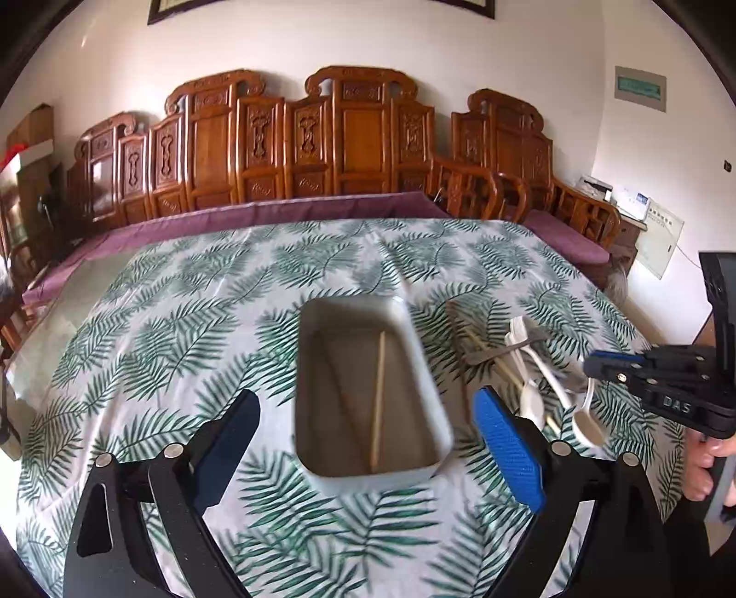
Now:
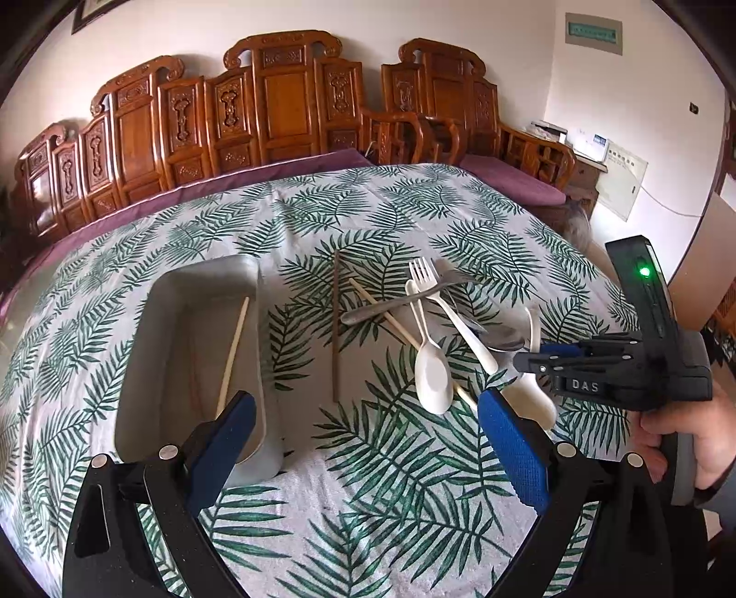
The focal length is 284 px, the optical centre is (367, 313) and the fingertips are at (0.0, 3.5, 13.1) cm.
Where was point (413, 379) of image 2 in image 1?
[518, 409]
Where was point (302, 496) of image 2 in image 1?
[449, 493]
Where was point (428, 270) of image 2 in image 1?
[521, 326]
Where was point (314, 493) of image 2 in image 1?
[458, 491]
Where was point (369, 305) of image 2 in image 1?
[482, 350]
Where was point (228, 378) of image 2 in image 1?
[381, 401]
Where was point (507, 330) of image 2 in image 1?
[578, 378]
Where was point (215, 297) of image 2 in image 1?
[353, 328]
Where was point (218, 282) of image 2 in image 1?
[359, 315]
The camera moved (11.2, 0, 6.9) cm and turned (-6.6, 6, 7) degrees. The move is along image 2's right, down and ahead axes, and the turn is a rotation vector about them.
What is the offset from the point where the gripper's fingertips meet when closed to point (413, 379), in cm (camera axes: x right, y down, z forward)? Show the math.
Same point in image 1: (518, 409)
Lens distortion: too large to triangulate
Depth by eye ≈ 23.4 cm
Right of the camera ≈ 3.9 cm
Down from the camera ≈ 5.6 cm
Offset = (right, down, depth) - fingertips = (3.9, 5.6, 23.4) - (0.0, 3.5, 13.1) = (3.9, 2.1, 10.3) cm
If I closed now, would that point be between the fingertips? no
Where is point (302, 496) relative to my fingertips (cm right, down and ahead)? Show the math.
Same point in image 1: (449, 493)
Lens distortion: too large to triangulate
Depth by eye ≈ 16.2 cm
Right of the camera ≈ -4.5 cm
Down from the camera ≈ 12.6 cm
Offset = (right, down, depth) - fingertips = (-4.5, 12.6, 16.2) - (0.0, 3.5, 13.1) = (-4.5, 9.1, 3.1) cm
If I closed now, would that point be between the fingertips? no
